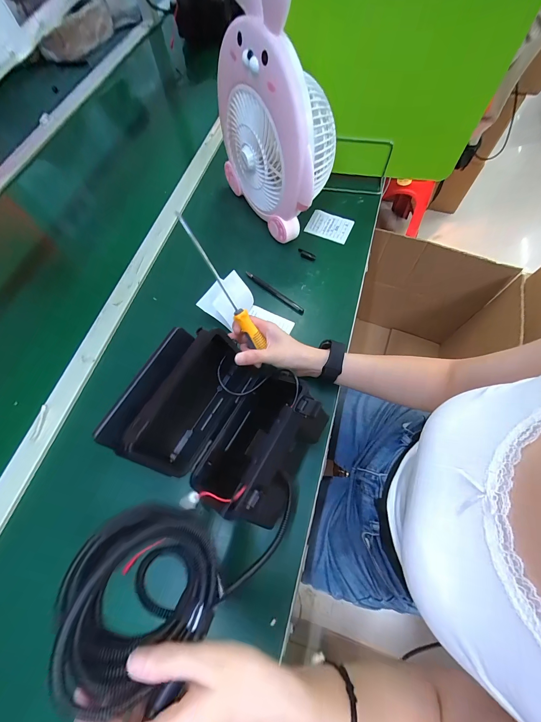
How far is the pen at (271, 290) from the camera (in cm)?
54.2
